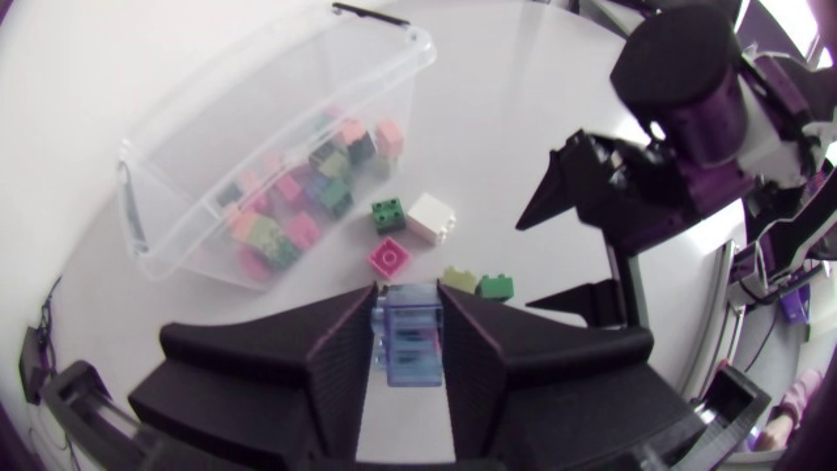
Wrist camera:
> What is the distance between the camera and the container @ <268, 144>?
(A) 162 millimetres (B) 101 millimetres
(A)
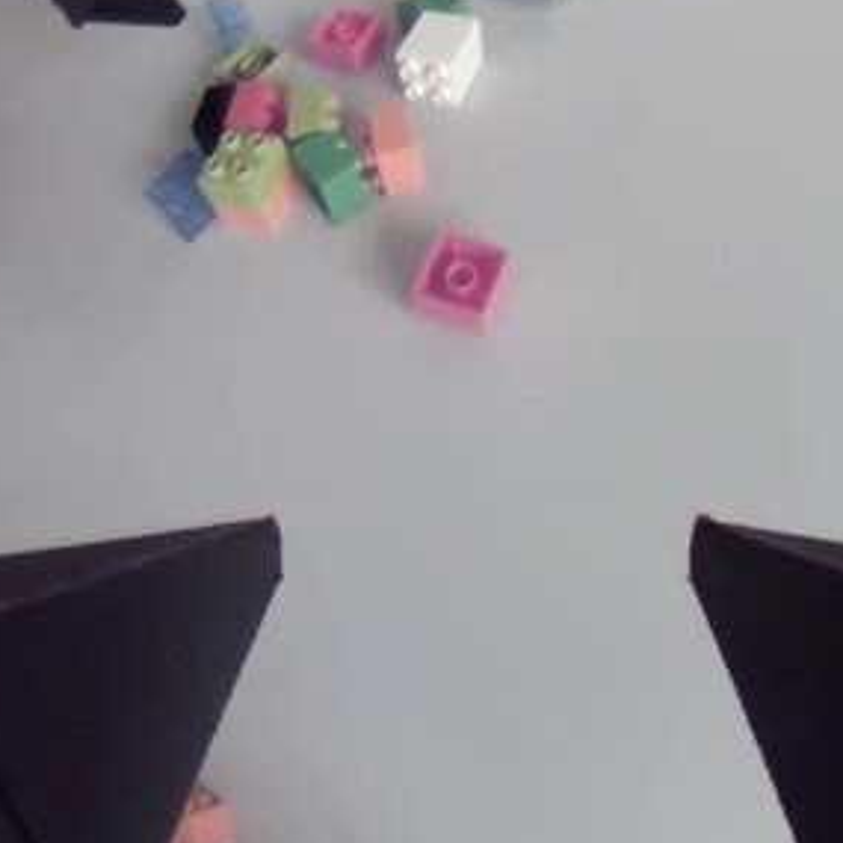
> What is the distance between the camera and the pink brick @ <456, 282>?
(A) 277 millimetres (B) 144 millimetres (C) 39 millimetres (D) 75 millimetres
(A)
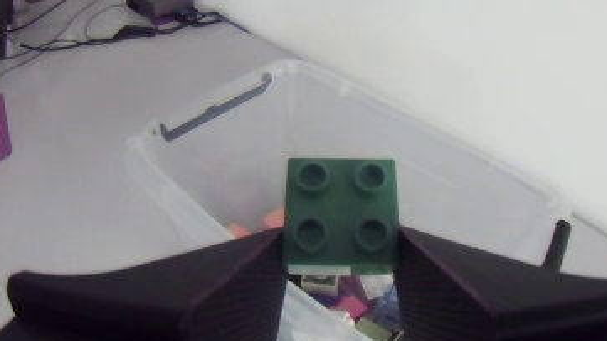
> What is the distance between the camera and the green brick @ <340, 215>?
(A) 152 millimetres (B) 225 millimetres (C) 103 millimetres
(C)
